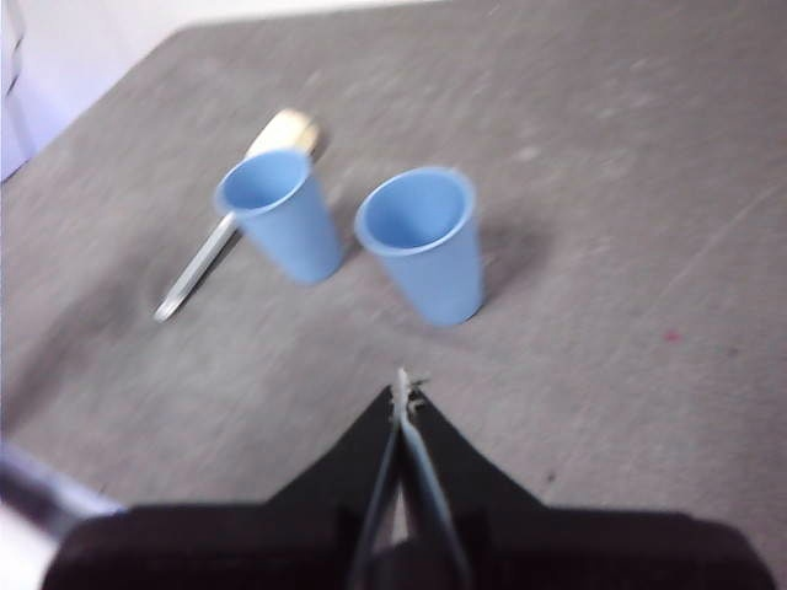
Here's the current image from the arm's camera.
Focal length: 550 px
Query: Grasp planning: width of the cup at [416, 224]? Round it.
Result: The cup at [416, 224] measures 7 cm across.
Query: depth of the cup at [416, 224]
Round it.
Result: Measured from the camera, the cup at [416, 224] is 44 cm away.
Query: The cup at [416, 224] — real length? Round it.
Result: The span of the cup at [416, 224] along its longest direction is 12 cm.
